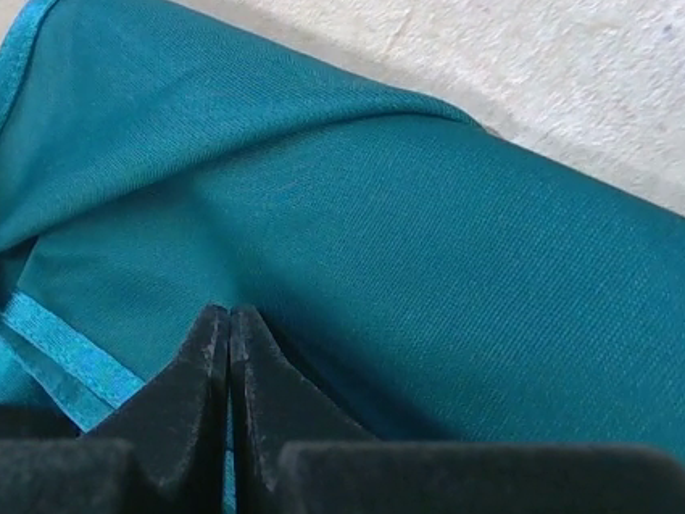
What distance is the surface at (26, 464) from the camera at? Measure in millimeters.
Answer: ~32 millimeters
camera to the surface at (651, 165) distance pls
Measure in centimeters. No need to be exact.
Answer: ~12 centimeters
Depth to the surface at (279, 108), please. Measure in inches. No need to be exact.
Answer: ~5 inches
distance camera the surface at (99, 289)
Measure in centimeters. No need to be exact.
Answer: ~16 centimeters
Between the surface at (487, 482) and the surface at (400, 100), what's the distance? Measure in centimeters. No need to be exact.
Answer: ~11 centimeters
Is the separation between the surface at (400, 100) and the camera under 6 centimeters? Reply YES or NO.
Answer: NO
